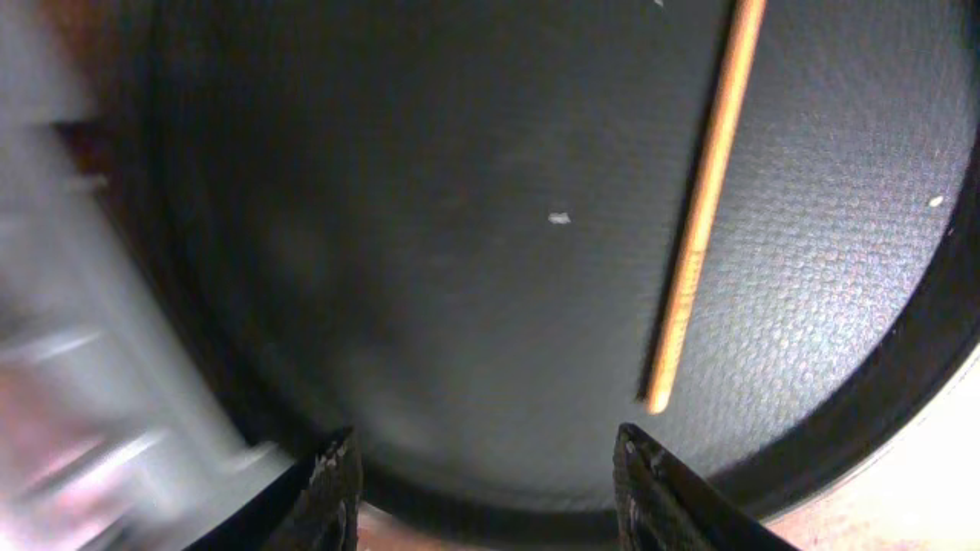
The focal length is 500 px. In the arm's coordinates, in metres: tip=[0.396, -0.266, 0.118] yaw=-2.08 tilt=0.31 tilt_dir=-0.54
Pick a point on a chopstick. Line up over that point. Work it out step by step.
Chopstick: pixel (665, 368)
Where the gripper would land: (486, 312)
Error right in the image: about 0.079 m
Error up in the image: about -0.025 m
Image right, in the arm's axes = (cos(yaw), sin(yaw)) = (cos(-2.08), sin(-2.08)) = (-0.487, -0.873)
Image up, in the arm's axes = (-sin(yaw), cos(yaw)) = (0.873, -0.487)
Move = error right * image right + error up * image up = 0.079 * (-0.487, -0.873) + (-0.025) * (0.873, -0.487) = (-0.060, -0.057) m
New position = tip + move = (0.396, -0.266) + (-0.060, -0.057) = (0.336, -0.323) m
Length of the move = sqrt((-0.060)^2 + (-0.057)^2) = 0.083 m
Lined up before the move (within 0.02 m)? 0.083 >= 0.02, so no
